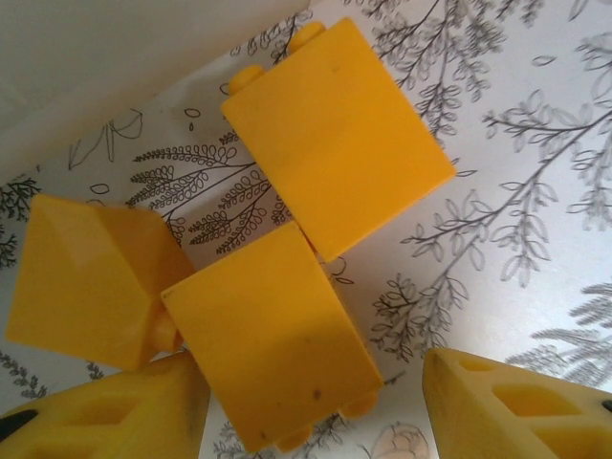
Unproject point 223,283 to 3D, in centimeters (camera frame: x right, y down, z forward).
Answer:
(-1.7, 1.1, 7.5)

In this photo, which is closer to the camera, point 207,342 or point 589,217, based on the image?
point 207,342

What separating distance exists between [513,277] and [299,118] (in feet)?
0.246

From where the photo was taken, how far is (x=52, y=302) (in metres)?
0.076

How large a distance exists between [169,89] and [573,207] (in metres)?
0.118

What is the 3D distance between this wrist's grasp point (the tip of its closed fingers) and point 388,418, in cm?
3.1

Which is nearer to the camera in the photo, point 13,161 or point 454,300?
point 13,161

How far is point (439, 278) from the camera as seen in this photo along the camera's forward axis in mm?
104

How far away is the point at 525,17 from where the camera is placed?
0.102 m

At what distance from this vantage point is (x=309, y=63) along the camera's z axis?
0.240 ft

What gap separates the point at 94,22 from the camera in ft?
0.214

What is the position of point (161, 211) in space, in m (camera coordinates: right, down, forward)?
(-0.042, -0.005, 0.106)

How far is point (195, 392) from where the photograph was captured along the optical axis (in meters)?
0.084

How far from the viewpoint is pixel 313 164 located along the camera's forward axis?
74mm

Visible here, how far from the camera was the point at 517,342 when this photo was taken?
0.340 ft

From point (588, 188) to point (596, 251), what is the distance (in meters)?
0.017

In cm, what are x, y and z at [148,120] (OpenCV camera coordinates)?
(-4.6, -3.1, 10.6)

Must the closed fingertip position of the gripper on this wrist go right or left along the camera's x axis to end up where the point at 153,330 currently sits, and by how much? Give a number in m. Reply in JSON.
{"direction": "left", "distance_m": 0.034}

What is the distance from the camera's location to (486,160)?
10.3 centimetres

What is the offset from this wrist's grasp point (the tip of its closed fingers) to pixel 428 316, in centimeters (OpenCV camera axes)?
(3.2, -1.0, 1.1)

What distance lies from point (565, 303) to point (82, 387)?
0.121 metres

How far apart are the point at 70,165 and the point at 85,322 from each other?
0.054 m

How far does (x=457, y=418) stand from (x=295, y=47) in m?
0.082

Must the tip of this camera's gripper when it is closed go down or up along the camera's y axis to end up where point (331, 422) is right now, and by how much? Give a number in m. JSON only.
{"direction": "down", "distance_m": 0.021}
